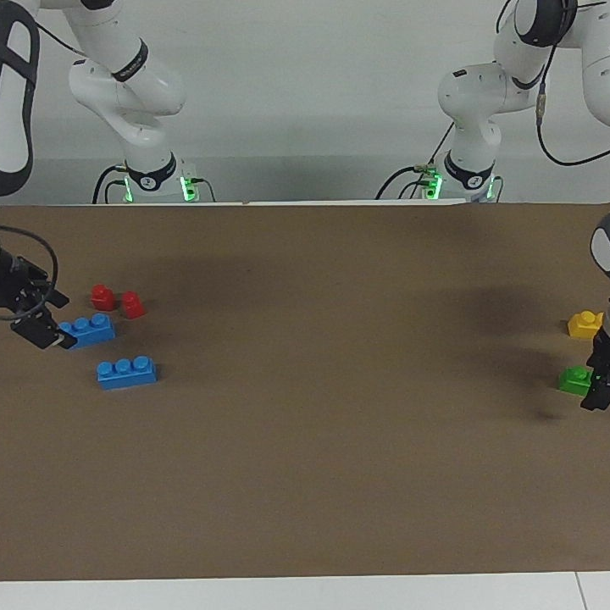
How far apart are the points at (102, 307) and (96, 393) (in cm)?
18.8
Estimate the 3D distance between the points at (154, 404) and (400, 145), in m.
1.355
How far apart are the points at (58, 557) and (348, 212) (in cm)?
88.5
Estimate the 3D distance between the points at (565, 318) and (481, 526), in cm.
46.7
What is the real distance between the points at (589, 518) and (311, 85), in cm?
142.3
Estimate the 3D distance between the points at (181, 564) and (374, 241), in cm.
74.6
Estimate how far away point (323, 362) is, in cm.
99.6
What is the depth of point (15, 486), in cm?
85.1
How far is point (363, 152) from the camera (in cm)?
191.2
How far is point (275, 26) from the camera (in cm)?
152.5
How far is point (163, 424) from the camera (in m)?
0.919
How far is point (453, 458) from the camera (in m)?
0.895
